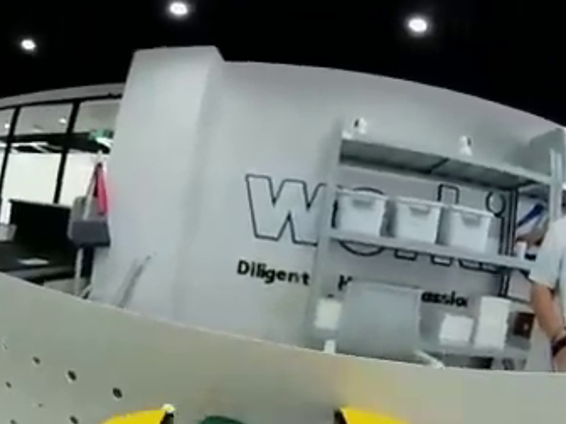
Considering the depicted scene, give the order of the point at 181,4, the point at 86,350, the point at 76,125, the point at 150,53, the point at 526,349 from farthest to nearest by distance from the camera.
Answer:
the point at 76,125, the point at 150,53, the point at 181,4, the point at 526,349, the point at 86,350

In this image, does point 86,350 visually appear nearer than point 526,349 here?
Yes

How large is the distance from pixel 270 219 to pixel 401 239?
0.999 meters

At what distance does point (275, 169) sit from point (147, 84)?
47.59 inches

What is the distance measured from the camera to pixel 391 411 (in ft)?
0.379

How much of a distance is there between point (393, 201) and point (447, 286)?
86.5 cm

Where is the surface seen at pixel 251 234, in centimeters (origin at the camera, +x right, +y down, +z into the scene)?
(-22.4, 16.4, 256.8)

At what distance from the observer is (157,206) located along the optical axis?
94.32 inches

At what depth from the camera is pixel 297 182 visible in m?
2.599

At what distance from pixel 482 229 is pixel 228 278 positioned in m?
1.758

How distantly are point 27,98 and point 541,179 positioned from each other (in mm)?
5306

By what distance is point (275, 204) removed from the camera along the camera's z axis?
2.588 metres

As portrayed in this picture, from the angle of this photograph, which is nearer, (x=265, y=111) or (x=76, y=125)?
(x=265, y=111)

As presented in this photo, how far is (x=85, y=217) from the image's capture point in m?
2.285

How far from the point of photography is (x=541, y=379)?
0.360ft

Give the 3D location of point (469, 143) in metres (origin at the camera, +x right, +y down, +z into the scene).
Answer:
(1.145, -0.440, 1.957)

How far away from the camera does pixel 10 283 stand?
0.138m

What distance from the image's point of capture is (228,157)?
2.659 m

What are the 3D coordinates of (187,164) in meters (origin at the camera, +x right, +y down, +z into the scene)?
(-0.657, -0.343, 2.413)

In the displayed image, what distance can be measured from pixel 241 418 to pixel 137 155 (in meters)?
2.608

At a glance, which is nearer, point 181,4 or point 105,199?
point 181,4

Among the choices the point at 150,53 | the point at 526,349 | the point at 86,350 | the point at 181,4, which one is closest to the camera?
the point at 86,350

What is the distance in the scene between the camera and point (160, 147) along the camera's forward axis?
96.21 inches
